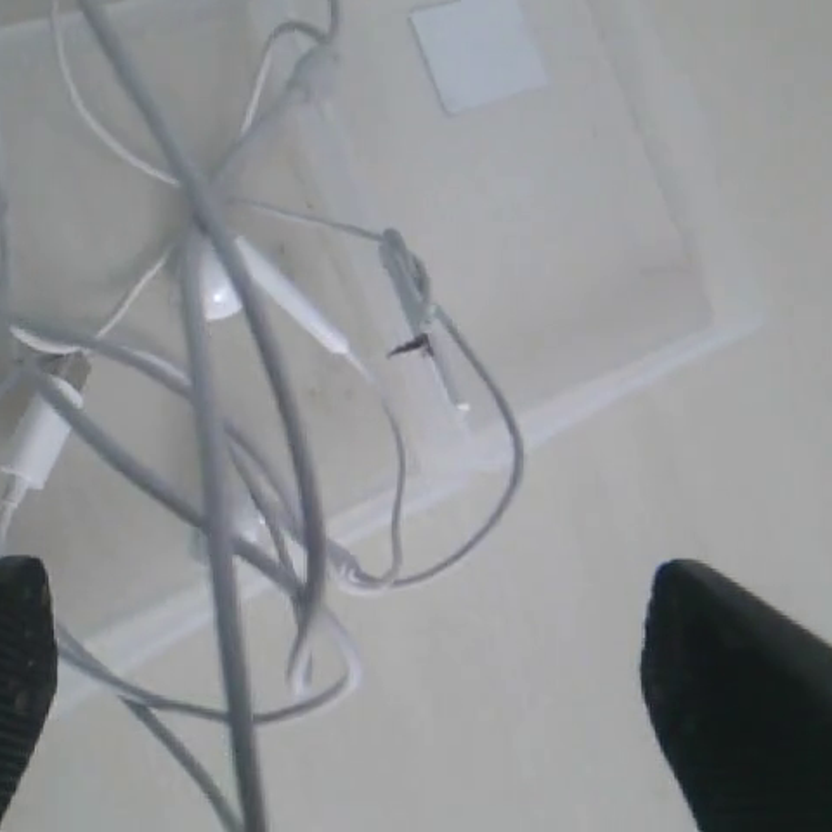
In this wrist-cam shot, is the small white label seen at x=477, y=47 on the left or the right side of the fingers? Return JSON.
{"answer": "right"}

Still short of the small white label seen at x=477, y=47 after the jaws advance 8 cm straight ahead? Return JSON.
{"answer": true}

